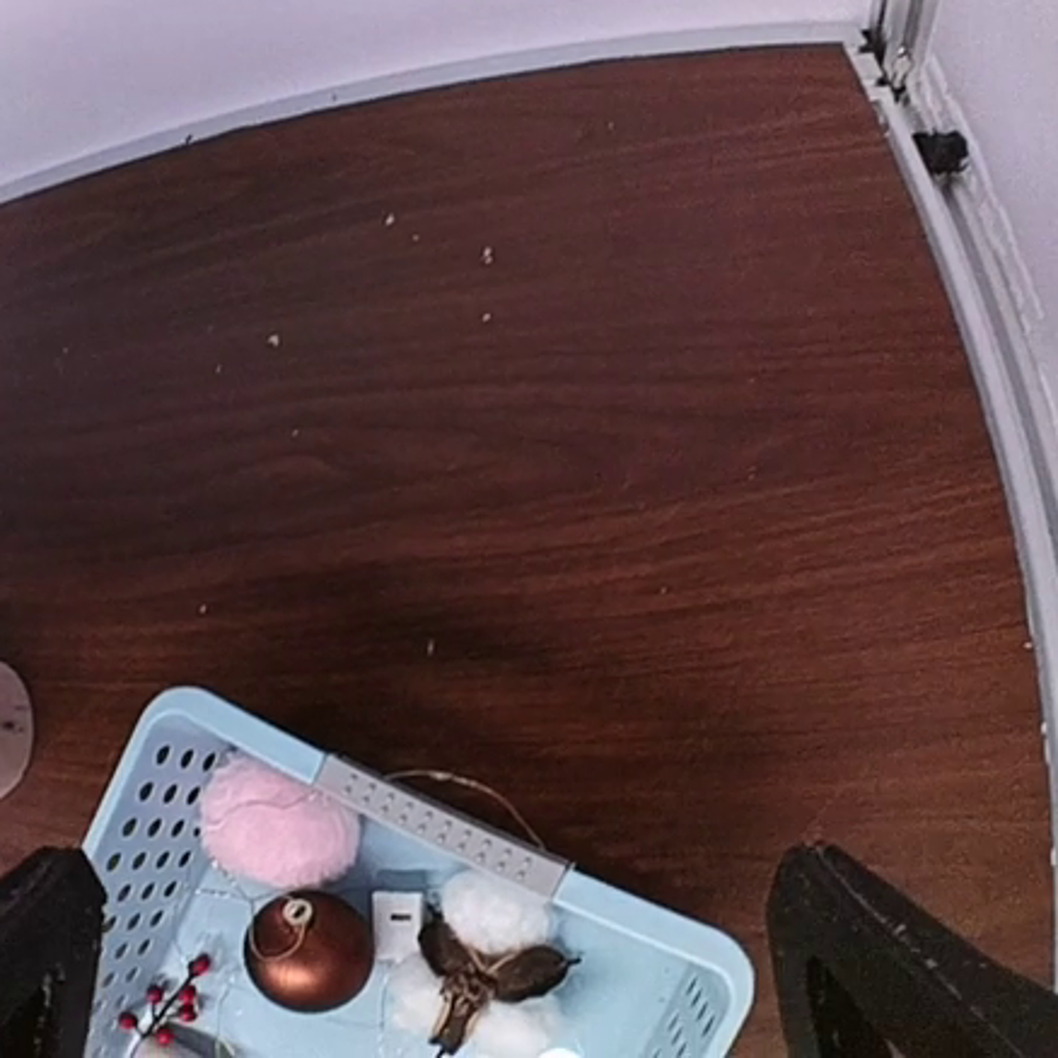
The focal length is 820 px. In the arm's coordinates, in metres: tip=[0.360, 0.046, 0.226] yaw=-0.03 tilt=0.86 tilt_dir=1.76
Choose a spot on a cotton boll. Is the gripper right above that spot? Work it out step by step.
Cotton boll: pixel (493, 914)
Spot straight below the gripper: (553, 854)
Offset right in the picture ≈ -0.028 m
Offset up in the picture ≈ -0.024 m
Picture right, in the arm's axes = (cos(yaw), sin(yaw)) = (cos(-0.03), sin(-0.03)) = (1.000, -0.030)
Picture up, in the arm's axes = (-sin(yaw), cos(yaw)) = (0.030, 1.000)
Move = offset right × picture right + offset up × picture up = -0.028 × (1.000, -0.030) + (-0.024) × (0.030, 1.000) = (-0.029, -0.023) m
Goal = tip + move = (0.360, 0.046) + (-0.029, -0.023) = (0.331, 0.023) m
Length of the move = √((-0.029)² + (-0.023)²) = 0.037 m
Lined up (within 0.02 m)? 0.037 ≥ 0.02, so no
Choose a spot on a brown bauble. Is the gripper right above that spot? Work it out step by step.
Brown bauble: pixel (305, 943)
Spot straight below the gripper: (553, 854)
Offset right in the picture ≈ -0.091 m
Offset up in the picture ≈ -0.034 m
Picture right, in the arm's axes = (cos(yaw), sin(yaw)) = (cos(-0.03), sin(-0.03)) = (1.000, -0.030)
Picture up, in the arm's axes = (-sin(yaw), cos(yaw)) = (0.030, 1.000)
Move = offset right × picture right + offset up × picture up = -0.091 × (1.000, -0.030) + (-0.034) × (0.030, 1.000) = (-0.092, -0.031) m
Goal = tip + move = (0.360, 0.046) + (-0.092, -0.031) = (0.268, 0.015) m
Length of the move = √((-0.092)² + (-0.031)²) = 0.097 m
Lined up (within 0.02 m)? 0.097 ≥ 0.02, so no
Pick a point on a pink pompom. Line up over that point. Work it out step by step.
Pink pompom: pixel (278, 834)
Spot straight below the gripper: (553, 854)
Offset right in the picture ≈ -0.100 m
Offset up in the picture ≈ 0.006 m
Picture right, in the arm's axes = (cos(yaw), sin(yaw)) = (cos(-0.03), sin(-0.03)) = (1.000, -0.030)
Picture up, in the arm's axes = (-sin(yaw), cos(yaw)) = (0.030, 1.000)
Move = offset right × picture right + offset up × picture up = -0.100 × (1.000, -0.030) + 0.006 × (0.030, 1.000) = (-0.100, 0.009) m
Goal = tip + move = (0.360, 0.046) + (-0.100, 0.009) = (0.260, 0.055) m
Length of the move = √((-0.100)² + 0.009²) = 0.100 m
Lined up before the move (within 0.02 m)? 0.100 ≥ 0.02, so no
